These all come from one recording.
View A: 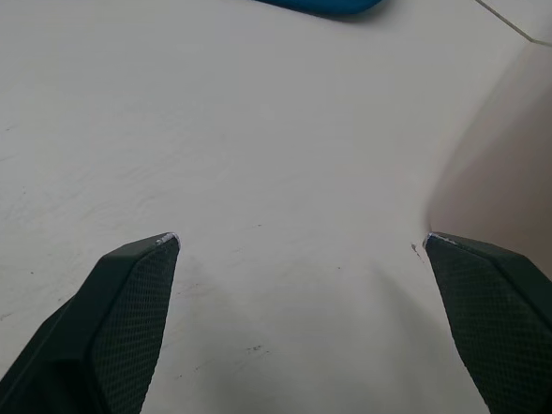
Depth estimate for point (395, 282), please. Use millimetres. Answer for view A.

141

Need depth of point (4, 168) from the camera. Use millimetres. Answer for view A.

138

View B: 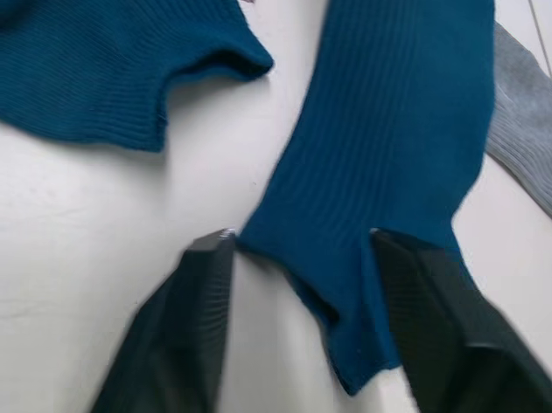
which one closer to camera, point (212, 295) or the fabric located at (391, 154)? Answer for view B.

point (212, 295)

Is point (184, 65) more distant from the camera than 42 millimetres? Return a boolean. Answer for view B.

True

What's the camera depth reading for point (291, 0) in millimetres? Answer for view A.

208

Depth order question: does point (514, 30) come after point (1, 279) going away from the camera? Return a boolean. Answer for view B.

True

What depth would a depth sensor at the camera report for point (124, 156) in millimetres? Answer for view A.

148

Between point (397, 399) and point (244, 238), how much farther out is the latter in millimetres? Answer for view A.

25

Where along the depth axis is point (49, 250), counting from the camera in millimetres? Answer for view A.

127

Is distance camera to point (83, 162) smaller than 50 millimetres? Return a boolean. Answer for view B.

False

